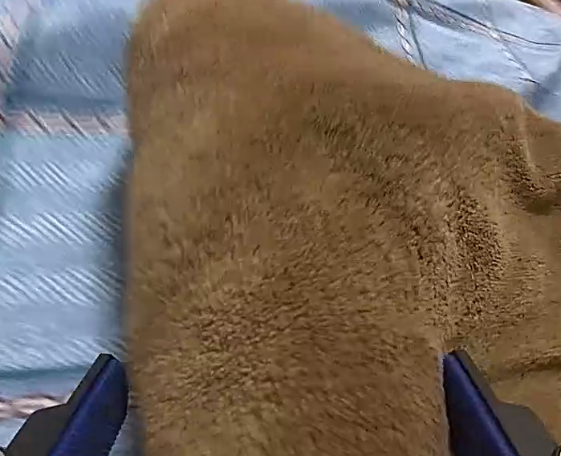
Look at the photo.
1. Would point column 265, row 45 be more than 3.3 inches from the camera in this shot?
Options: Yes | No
Yes
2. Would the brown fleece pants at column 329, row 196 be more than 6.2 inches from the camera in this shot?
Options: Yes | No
No
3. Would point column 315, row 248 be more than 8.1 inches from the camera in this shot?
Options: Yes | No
No
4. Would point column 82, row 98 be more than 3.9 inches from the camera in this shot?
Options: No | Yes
Yes
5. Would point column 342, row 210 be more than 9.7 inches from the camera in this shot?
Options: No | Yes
No
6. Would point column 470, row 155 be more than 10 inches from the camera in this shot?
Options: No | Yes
No
